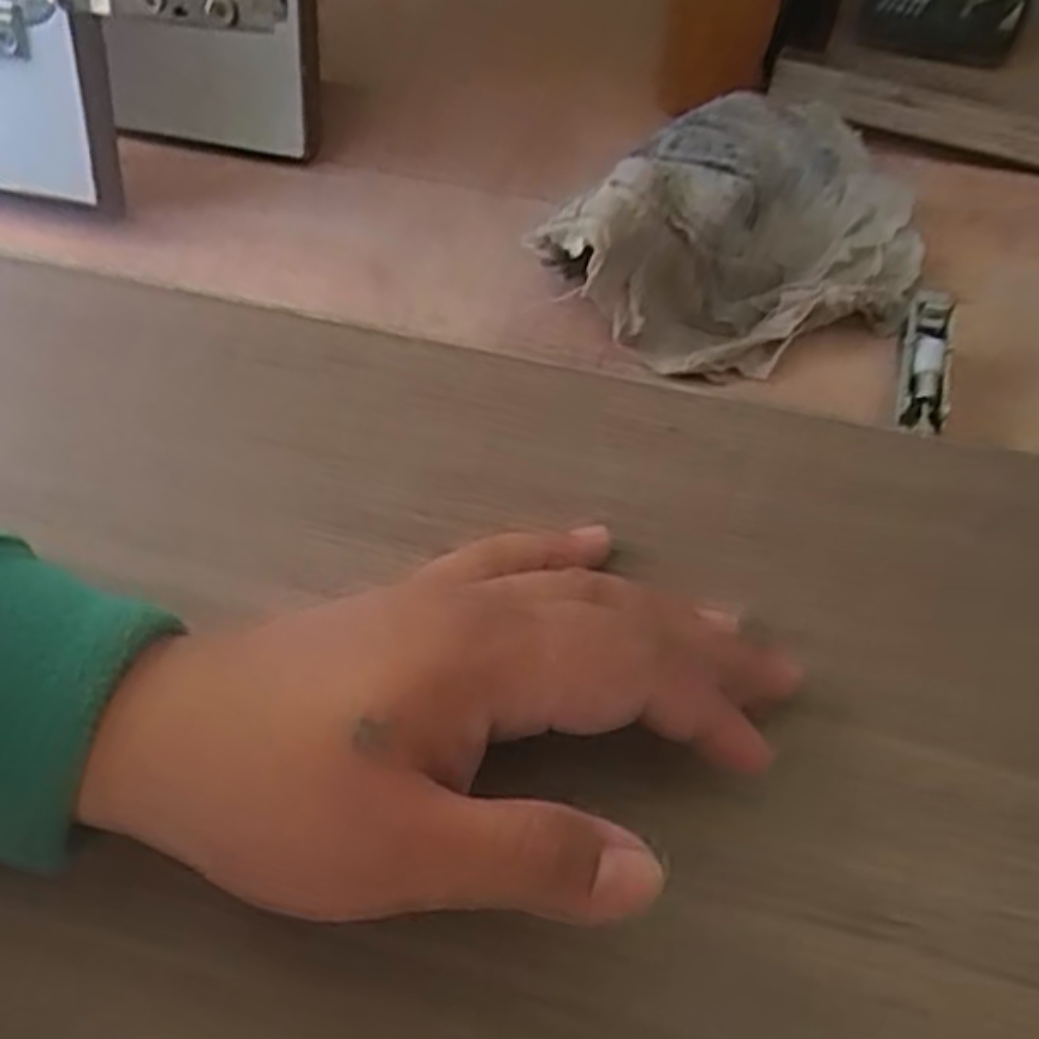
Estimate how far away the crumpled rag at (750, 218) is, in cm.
42.8
